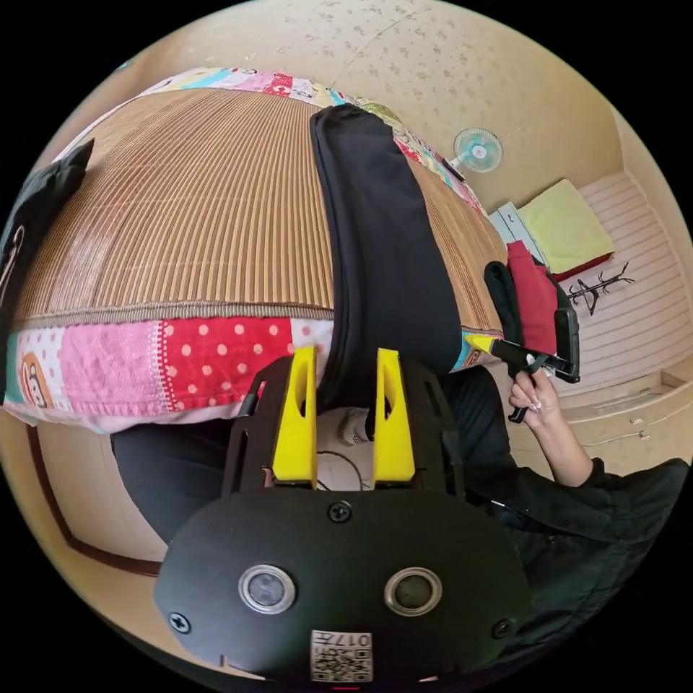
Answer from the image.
which farther the point at (427, 338) or the point at (502, 221) ... the point at (502, 221)
excess range of the point at (345, 196) relative to the point at (242, 290) ... 8 cm
the point at (425, 351) distance from viewpoint ... 27 cm
estimated depth of the point at (200, 323) ... 15 cm
the point at (254, 215) camera depth ... 19 cm
Euclidean the point at (242, 290)–the point at (427, 338) ... 24 cm
